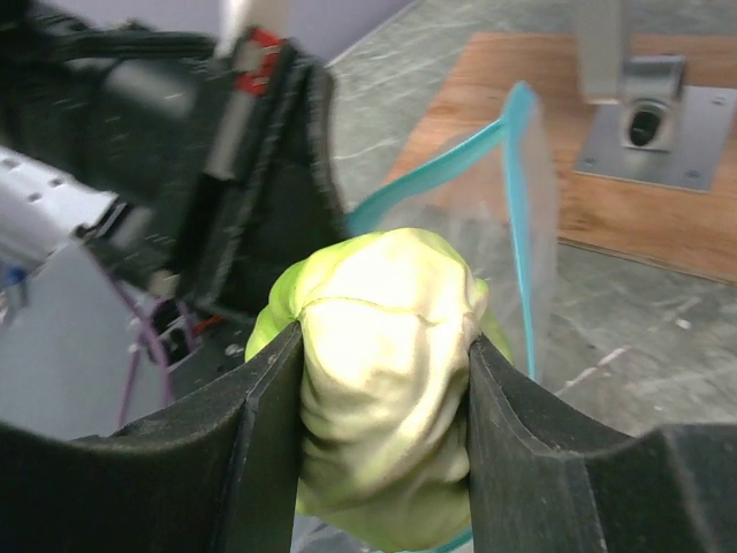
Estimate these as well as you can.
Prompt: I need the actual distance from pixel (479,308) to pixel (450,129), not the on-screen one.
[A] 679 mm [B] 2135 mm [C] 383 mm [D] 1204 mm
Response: C

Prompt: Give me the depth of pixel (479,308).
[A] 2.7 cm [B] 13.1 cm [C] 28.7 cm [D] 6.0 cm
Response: B

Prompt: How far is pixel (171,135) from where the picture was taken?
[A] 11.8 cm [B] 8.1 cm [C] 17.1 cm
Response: C

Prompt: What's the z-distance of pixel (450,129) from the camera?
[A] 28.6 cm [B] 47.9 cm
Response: B

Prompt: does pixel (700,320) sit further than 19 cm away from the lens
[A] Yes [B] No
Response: A

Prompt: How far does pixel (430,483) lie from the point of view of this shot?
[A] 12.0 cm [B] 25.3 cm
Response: A

